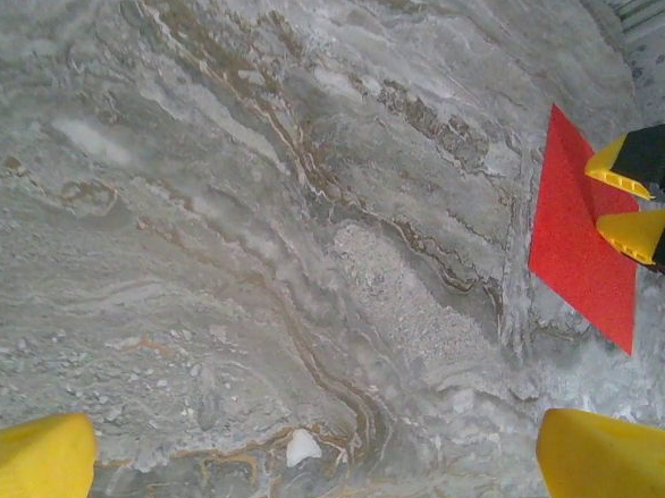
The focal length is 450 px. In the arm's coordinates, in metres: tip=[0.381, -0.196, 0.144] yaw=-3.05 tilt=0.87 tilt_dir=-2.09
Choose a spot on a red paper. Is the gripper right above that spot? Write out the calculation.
Red paper: pixel (592, 277)
Where the gripper would land: (153, 404)
Offset right in the image ~ 0.418 m
Offset up in the image ~ 0.105 m
Image right, in the arm's axes = (cos(yaw), sin(yaw)) = (cos(-3.05), sin(-3.05)) = (-0.996, -0.091)
Image up, in the arm's axes = (-sin(yaw), cos(yaw)) = (0.091, -0.996)
Move = offset right * image right + offset up * image up = 0.418 * (-0.996, -0.091) + 0.105 * (0.091, -0.996) = (-0.407, -0.143) m
New position = tip + move = (0.381, -0.196) + (-0.407, -0.143) = (-0.026, -0.339) m
Distance to move = sqrt((-0.407)**2 + (-0.143)**2) = 0.431 m
Lined up (within 0.02 m)? 0.431 >= 0.02, so no
